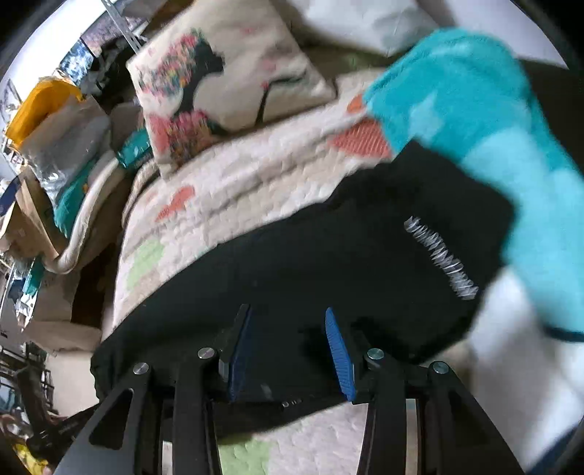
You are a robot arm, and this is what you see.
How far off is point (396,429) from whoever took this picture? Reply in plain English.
The depth of point (396,429) is 4.1 centimeters.

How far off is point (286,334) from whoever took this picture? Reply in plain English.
The depth of point (286,334) is 15.4 centimeters.

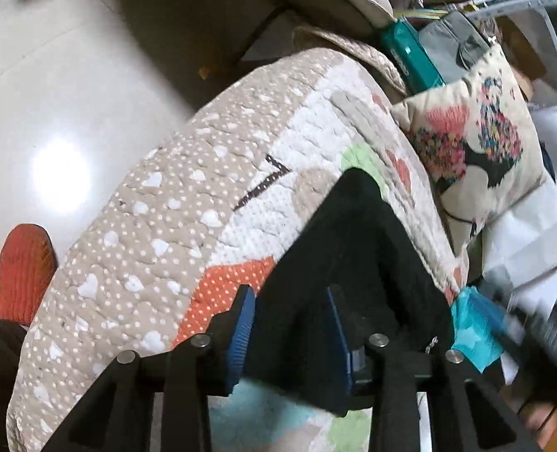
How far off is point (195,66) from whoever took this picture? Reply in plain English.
The depth of point (195,66) is 56.2 centimeters.

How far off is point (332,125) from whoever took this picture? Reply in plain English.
The depth of point (332,125) is 26.7 centimeters.

